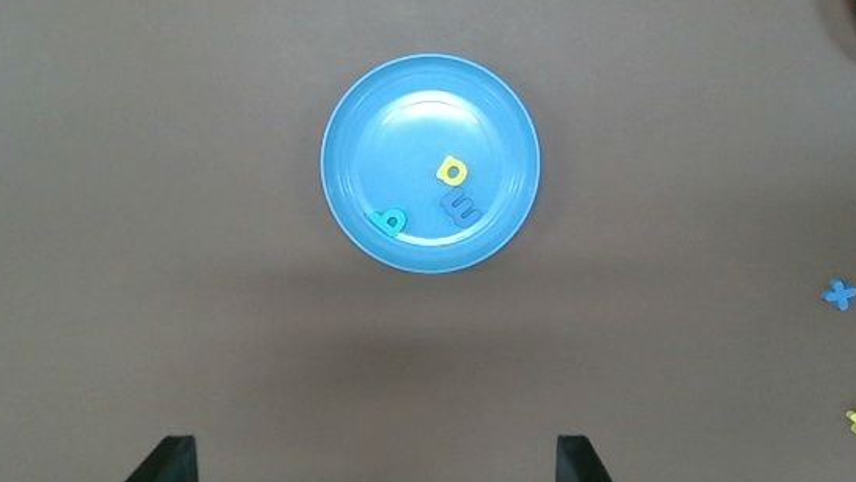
In camera coordinates, the blue plate @ (431, 163) has a depth of 22.3 inches.
The width of the blue plate @ (431, 163) is 7.7 inches.
